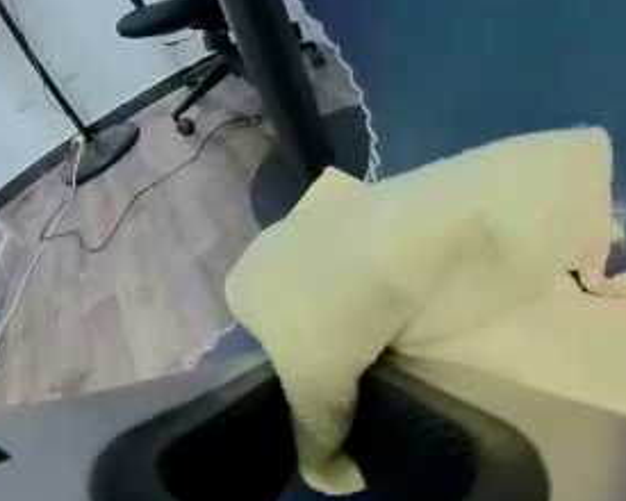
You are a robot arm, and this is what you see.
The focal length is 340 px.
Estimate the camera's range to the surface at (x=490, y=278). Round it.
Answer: 0.10 meters
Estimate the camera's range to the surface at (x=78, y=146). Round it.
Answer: 1.38 meters
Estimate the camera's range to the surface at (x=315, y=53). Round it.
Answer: 1.25 meters
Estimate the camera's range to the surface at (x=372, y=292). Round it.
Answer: 0.10 meters
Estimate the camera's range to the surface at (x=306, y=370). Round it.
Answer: 0.10 meters
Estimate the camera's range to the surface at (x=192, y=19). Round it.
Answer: 0.90 meters
